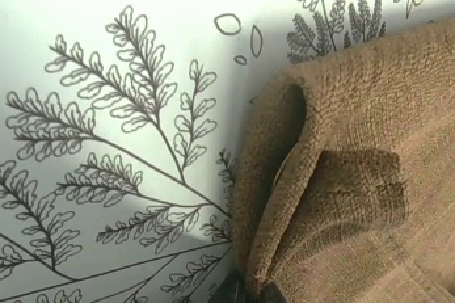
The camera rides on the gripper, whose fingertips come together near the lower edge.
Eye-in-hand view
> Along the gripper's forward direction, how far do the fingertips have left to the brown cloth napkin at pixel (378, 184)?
about 0.3 in
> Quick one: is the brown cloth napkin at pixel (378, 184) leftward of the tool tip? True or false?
false
